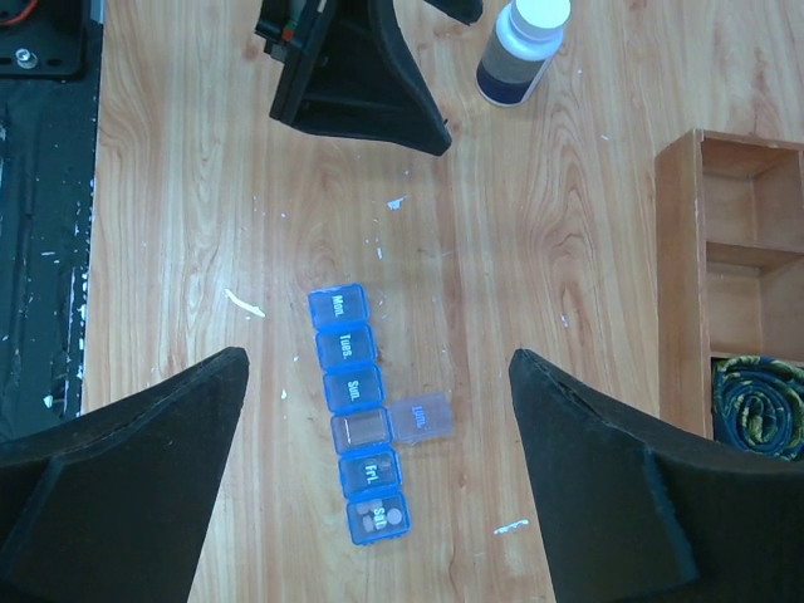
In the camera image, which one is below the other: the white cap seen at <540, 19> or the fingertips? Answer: the fingertips
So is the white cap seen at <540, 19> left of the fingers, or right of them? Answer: right
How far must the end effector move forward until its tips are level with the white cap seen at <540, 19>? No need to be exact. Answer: approximately 27 centimetres
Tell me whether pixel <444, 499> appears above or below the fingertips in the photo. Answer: below
